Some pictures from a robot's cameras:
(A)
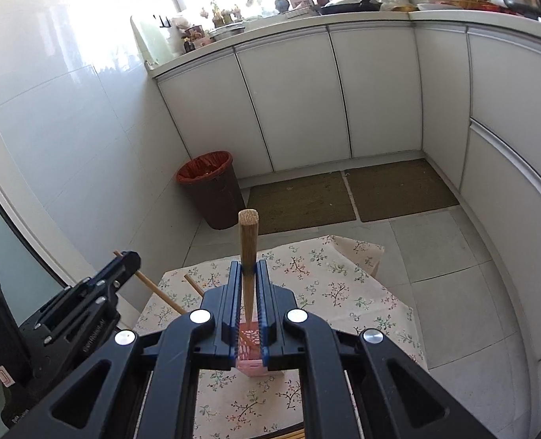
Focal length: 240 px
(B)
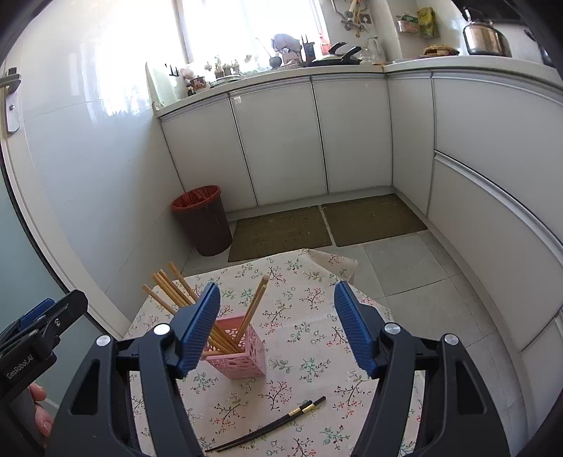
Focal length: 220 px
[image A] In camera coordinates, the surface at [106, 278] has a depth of 0.157 m.
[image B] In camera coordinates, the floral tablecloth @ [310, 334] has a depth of 0.367 m.
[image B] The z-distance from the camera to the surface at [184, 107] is 0.889 m.
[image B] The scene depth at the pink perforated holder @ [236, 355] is 0.257 m.
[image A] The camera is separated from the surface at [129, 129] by 0.747 m.
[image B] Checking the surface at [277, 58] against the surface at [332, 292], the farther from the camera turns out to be the surface at [277, 58].
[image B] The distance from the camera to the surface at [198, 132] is 0.972 m.
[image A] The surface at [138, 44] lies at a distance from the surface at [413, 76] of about 1.246 m.
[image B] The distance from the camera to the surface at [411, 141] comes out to 0.805 m.
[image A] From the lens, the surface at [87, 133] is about 0.549 m away.
